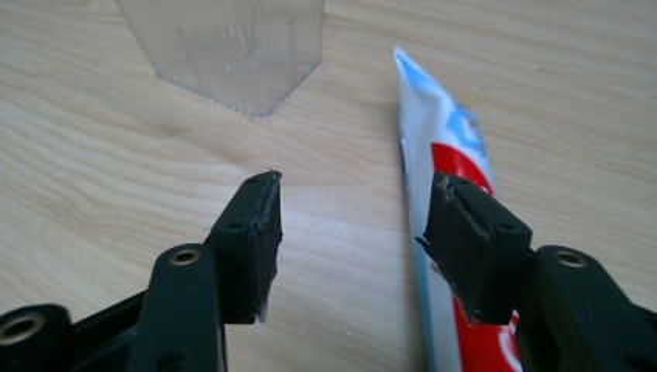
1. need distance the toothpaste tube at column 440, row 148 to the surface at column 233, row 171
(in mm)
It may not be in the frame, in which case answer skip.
My estimate is 115mm.
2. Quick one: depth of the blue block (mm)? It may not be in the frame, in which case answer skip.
skip
